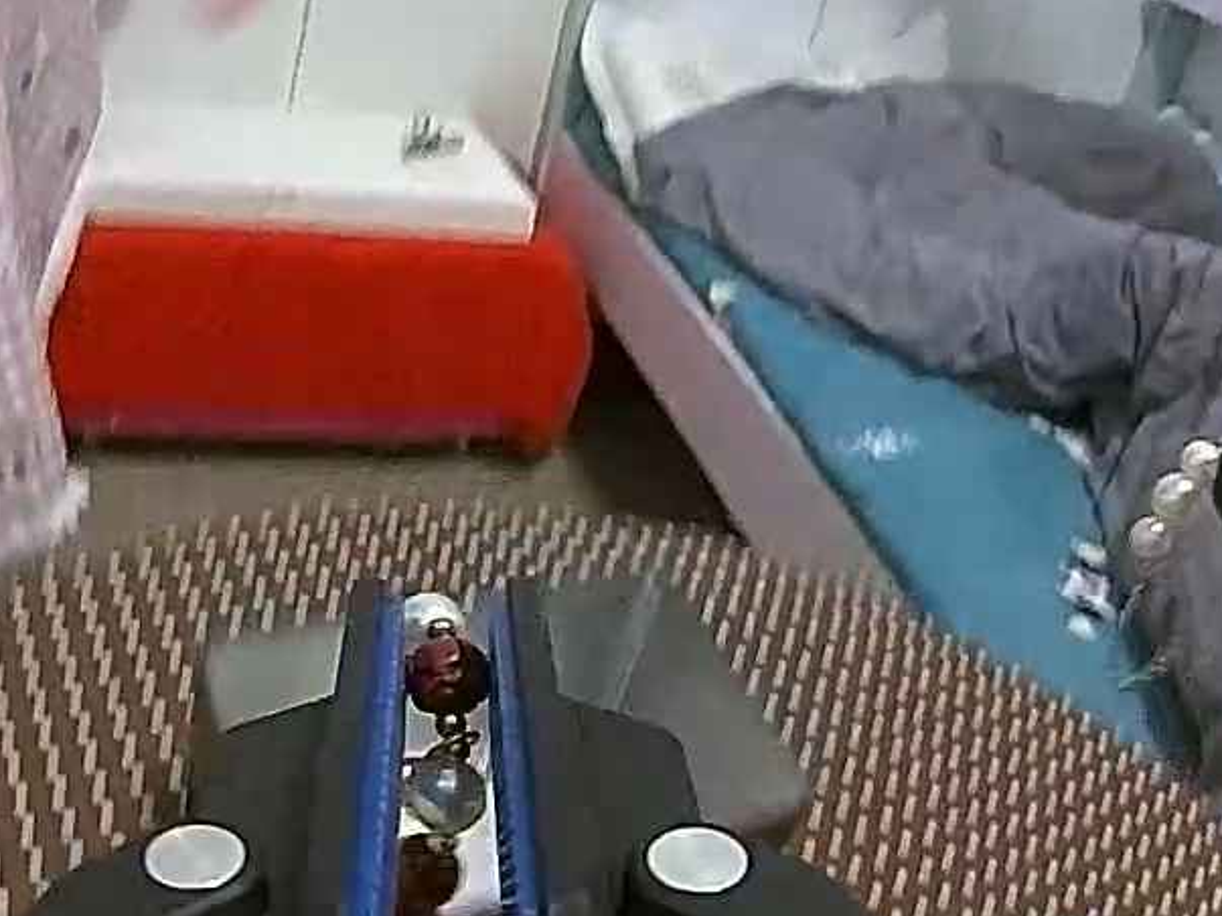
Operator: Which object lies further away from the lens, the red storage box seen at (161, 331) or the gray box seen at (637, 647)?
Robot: The red storage box.
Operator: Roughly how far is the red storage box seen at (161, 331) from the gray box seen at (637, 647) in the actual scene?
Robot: ~1181 mm.
